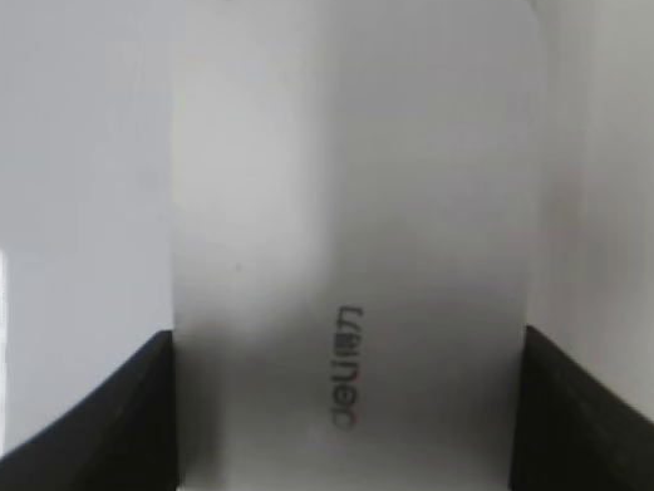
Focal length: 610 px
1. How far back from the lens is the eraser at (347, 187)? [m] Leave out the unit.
0.101
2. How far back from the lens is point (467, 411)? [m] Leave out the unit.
0.107
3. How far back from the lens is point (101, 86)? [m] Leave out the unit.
0.217
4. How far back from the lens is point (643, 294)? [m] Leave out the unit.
0.205
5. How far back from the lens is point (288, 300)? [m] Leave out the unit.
0.103
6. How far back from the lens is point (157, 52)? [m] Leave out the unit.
0.214
